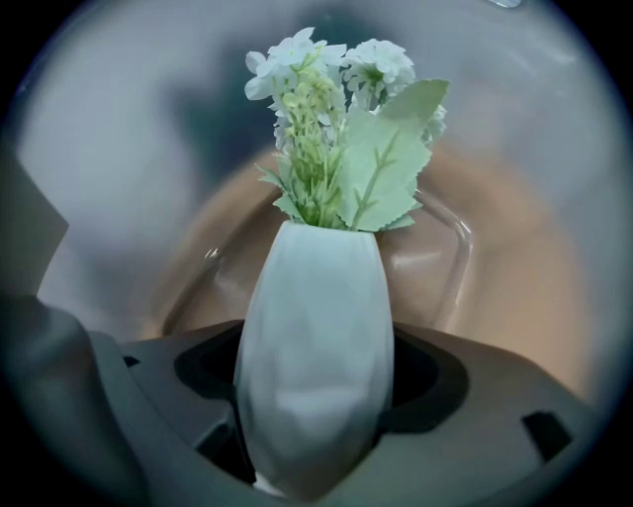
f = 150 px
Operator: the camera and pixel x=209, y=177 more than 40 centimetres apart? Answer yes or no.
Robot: no
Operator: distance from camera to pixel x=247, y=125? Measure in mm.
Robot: ~284 millimetres
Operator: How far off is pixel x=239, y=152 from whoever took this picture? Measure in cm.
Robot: ~28 centimetres
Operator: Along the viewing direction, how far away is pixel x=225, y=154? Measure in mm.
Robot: ~271 millimetres
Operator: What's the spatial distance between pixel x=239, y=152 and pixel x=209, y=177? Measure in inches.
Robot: ~3 inches
